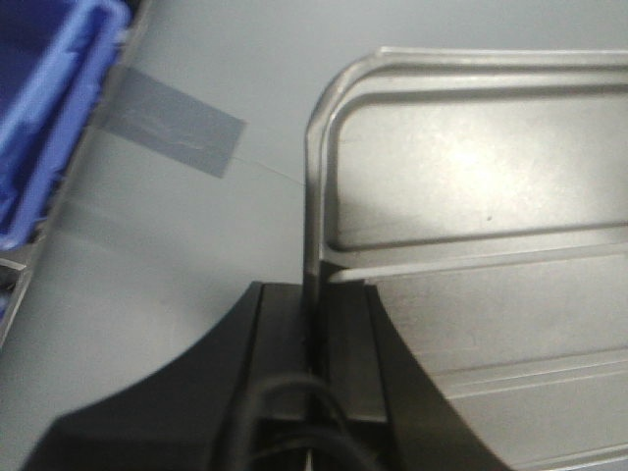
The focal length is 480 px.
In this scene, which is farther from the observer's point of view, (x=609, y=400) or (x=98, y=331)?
(x=98, y=331)

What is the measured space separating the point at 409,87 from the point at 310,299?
5.7 cm

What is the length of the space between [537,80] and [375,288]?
72 millimetres

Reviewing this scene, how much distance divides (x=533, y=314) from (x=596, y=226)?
0.108ft

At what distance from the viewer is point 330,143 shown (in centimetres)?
11.9

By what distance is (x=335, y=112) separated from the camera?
0.116m

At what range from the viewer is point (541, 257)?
14.6 centimetres

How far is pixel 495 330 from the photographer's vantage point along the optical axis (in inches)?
6.01

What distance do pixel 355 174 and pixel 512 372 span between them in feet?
0.294

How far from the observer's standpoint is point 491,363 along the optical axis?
0.510 ft

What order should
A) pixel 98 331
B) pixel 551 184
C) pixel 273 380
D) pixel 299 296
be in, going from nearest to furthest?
pixel 273 380 → pixel 299 296 → pixel 551 184 → pixel 98 331

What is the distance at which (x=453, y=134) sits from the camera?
130 millimetres

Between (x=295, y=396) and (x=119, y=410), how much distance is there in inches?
1.07

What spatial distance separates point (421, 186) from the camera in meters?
0.131

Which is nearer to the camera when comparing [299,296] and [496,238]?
[299,296]

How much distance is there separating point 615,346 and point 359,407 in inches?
5.36

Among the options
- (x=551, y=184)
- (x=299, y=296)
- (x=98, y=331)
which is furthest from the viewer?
(x=98, y=331)

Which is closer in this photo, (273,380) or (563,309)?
(273,380)

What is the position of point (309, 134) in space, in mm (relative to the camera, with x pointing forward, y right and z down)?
(115, 3, -19)

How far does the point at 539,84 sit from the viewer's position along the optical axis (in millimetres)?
130

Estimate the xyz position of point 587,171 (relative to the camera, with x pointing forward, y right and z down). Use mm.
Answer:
(141, 84, -12)

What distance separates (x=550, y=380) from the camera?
160 millimetres

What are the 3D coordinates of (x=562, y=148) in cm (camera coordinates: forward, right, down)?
(13.8, 7.5, -1.8)
